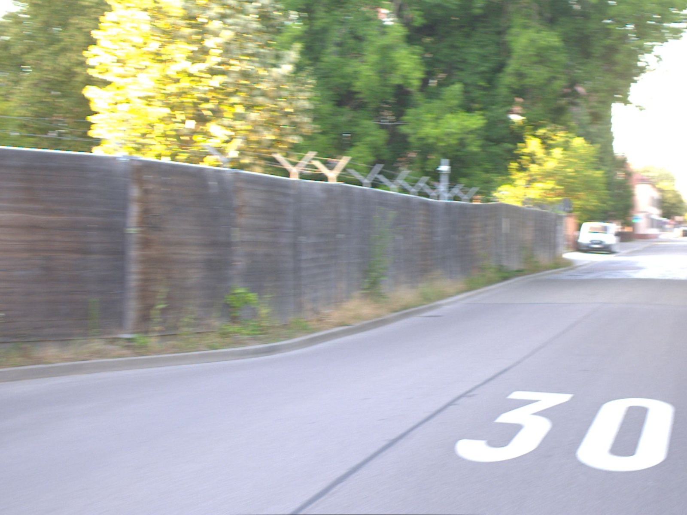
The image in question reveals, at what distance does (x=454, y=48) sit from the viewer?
138 feet

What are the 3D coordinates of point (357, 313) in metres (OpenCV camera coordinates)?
(0.23, 0.87, 22.89)

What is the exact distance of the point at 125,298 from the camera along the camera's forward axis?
1666 centimetres

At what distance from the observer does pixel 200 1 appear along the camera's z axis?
24287mm

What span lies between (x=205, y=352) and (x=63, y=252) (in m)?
2.11

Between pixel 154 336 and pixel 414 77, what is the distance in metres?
26.2

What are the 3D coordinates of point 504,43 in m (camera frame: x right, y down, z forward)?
(4.56, -6.02, 41.68)

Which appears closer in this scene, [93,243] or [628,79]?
[93,243]

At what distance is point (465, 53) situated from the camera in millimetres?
42272

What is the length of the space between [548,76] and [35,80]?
1546cm

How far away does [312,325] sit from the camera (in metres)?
20.9

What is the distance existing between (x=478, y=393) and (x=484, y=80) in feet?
94.3

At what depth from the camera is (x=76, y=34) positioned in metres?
29.0

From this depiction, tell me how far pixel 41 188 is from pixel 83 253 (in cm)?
92

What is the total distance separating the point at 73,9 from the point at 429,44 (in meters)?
15.3

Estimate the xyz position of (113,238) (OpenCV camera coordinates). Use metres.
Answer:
(-2.59, -0.21, 16.57)

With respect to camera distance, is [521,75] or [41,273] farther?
[521,75]

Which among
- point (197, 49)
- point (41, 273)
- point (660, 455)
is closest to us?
point (660, 455)

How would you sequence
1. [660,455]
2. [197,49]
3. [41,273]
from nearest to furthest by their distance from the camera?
[660,455]
[41,273]
[197,49]

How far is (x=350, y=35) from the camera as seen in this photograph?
39933mm

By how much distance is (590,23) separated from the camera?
41.1 m

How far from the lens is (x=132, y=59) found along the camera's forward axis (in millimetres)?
25768

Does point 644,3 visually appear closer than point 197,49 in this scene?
No
